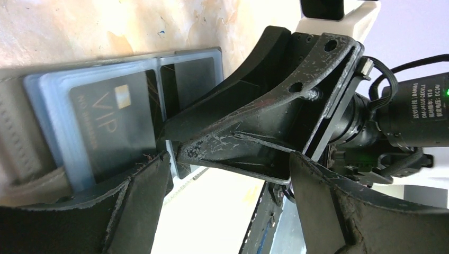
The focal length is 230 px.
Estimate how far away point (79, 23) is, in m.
0.107
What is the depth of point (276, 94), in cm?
13.8
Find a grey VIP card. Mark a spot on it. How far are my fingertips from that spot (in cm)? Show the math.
Where the fingertips would meet: pixel (228, 156), depth ≈ 14.9 cm
Grey VIP card: pixel (109, 101), depth ≈ 11.8 cm
Ahead = object depth - fingertip depth = 11.8 - 14.9 = -3.1 cm
Right of the fingertips ≈ -6.2 cm
Down from the fingertips ≈ -3.2 cm
Total distance = √(ahead² + right² + down²) = √((-3.1)² + (-6.2)² + (-3.2)²) = 7.6 cm
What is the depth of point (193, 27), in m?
0.179
